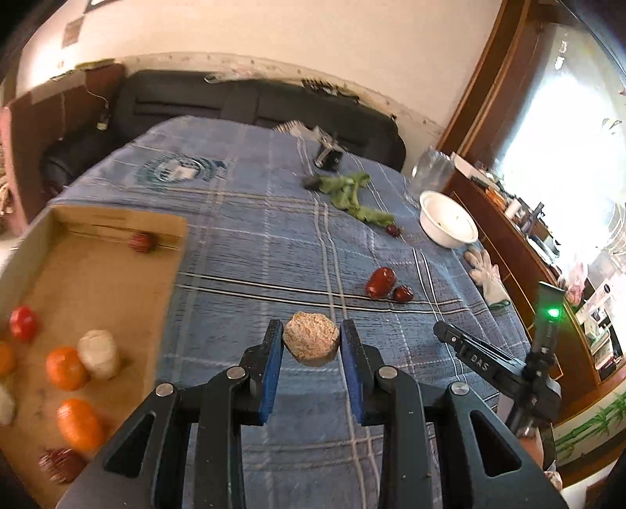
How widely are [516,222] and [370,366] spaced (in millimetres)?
1002

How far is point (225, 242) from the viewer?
258 mm

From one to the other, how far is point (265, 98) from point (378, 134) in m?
0.655

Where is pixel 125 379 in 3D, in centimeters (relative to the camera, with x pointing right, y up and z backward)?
(-13.7, -8.4, -12.1)

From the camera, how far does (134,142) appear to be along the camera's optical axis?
349 mm

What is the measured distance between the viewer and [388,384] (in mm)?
67

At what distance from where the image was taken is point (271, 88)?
3.341 ft

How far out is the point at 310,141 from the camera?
1.968 ft

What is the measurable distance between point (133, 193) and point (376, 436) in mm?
401

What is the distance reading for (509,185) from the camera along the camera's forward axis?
2.790ft

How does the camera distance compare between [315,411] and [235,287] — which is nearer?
[315,411]

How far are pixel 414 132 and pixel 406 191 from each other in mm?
1128

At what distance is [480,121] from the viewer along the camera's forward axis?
0.835 metres

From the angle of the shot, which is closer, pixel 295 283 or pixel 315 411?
pixel 315 411

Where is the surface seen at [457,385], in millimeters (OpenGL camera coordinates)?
(47, -39, -61)

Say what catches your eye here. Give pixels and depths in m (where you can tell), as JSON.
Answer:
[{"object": "red fruit", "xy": [24, 323]}, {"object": "rough tan round fruit", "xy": [311, 343], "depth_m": 0.112}, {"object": "cardboard box", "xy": [117, 282], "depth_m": 0.171}, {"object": "white fruit", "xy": [99, 354]}]

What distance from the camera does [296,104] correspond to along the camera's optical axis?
1.068 meters

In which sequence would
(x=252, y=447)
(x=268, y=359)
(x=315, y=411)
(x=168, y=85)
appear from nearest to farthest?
(x=268, y=359) < (x=252, y=447) < (x=315, y=411) < (x=168, y=85)
